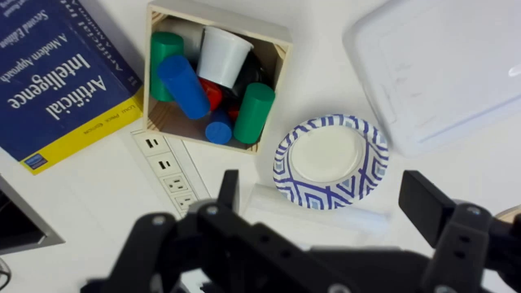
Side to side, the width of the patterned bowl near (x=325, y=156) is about 146 millimetres.
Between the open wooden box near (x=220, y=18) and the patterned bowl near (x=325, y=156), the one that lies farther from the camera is the patterned bowl.
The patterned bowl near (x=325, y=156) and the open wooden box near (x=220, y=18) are 230 millimetres apart.
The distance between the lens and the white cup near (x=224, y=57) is 270 millimetres.
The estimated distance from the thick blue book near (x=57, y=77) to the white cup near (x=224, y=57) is 182 millimetres.
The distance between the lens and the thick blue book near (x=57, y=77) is 309 millimetres.
